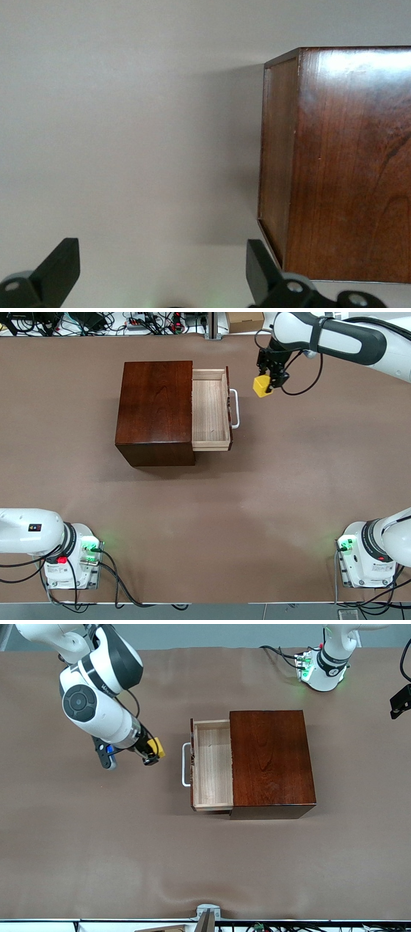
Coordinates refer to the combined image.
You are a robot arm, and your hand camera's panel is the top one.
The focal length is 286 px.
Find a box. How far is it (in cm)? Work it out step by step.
Position in the image: (339, 159)
Edges: (335, 47), (335, 278)
Apparent size = 278 - 47 = 231 px
Physical size ~ 33.6 cm
Depth = focal length * physical size / apparent size = 286 * 33.6 / 231 = 41.6 cm
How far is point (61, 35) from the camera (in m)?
0.59
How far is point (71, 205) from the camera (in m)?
0.66
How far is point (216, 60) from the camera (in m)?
0.58
